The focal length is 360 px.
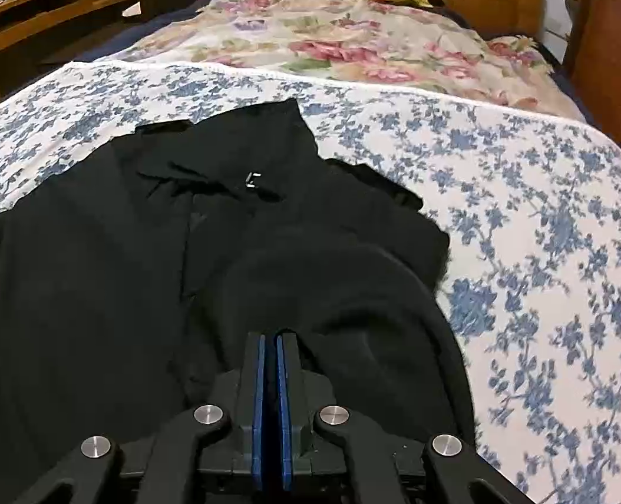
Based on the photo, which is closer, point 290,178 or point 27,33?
point 290,178

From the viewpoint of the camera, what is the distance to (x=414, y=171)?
385mm

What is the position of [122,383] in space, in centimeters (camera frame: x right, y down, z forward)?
(-11.1, 8.0, 19.0)

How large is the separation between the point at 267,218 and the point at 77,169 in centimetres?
21.9

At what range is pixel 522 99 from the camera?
604mm

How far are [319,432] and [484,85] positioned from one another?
31.18 inches

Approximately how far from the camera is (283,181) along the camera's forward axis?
1.106ft

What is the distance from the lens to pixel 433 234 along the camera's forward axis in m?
0.293

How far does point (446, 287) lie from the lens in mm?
276

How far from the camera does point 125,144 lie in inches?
14.09

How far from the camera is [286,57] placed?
0.663 metres

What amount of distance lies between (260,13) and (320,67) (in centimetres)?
60.8

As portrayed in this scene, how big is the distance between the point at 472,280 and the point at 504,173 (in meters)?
0.193

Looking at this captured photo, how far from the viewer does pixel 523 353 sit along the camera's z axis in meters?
0.234

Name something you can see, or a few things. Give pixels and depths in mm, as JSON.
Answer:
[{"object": "blue-flowered bedspread", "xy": [567, 228], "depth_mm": 327}]

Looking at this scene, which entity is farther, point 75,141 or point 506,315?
point 75,141

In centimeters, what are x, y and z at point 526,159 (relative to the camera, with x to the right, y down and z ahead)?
(29.2, -12.1, 41.8)

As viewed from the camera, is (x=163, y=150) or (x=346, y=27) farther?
(x=346, y=27)
